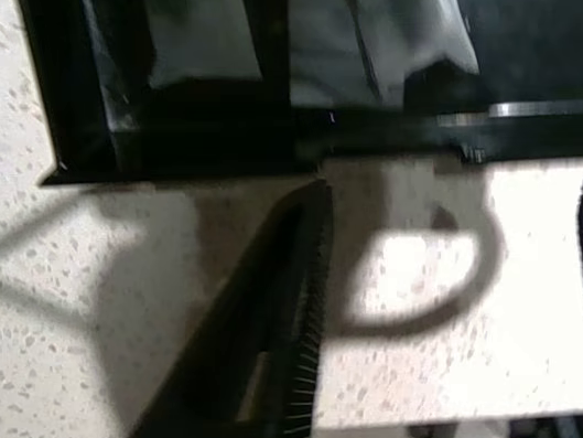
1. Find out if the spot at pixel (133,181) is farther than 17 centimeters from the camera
Yes
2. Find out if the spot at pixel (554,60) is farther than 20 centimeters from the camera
Yes
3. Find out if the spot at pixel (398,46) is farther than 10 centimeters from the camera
Yes
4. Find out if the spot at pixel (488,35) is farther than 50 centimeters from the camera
No
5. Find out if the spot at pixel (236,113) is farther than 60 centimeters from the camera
No
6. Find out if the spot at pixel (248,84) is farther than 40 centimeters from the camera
No
